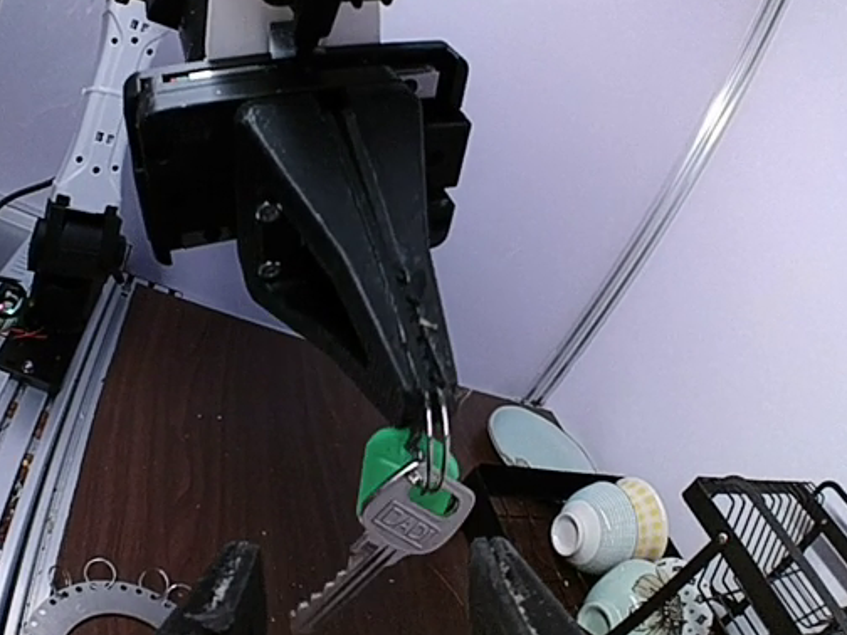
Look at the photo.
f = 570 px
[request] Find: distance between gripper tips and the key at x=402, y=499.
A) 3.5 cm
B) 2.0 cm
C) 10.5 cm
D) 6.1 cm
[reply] B
